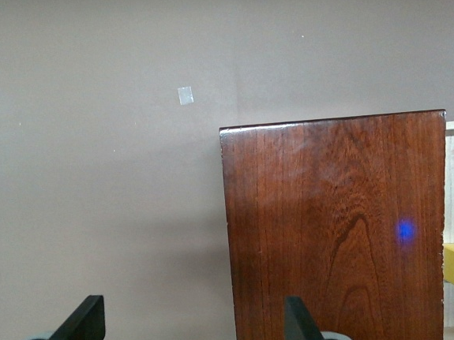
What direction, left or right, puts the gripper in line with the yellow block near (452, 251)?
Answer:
Right
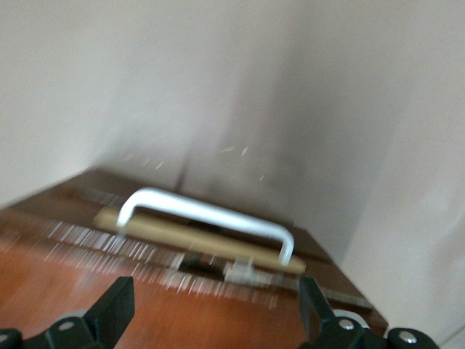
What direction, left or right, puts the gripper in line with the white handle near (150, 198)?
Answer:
Left
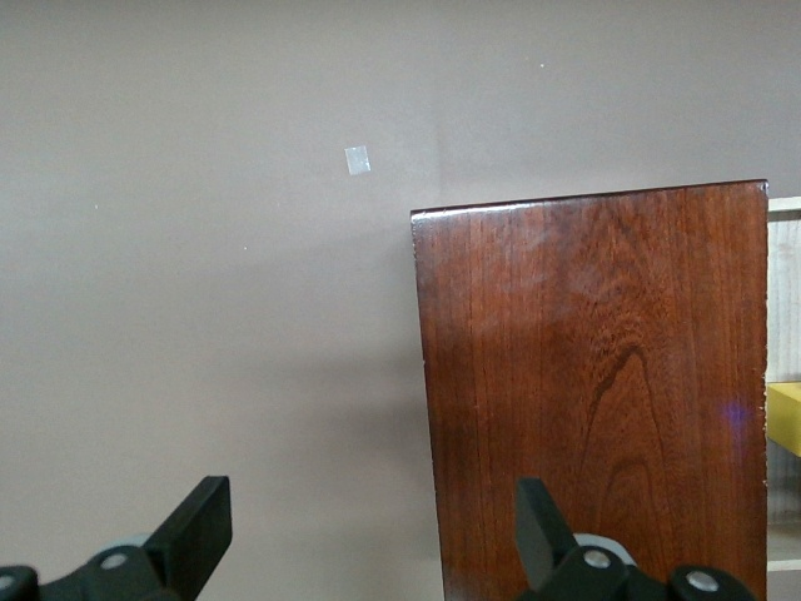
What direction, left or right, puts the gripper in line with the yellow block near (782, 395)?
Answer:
Right
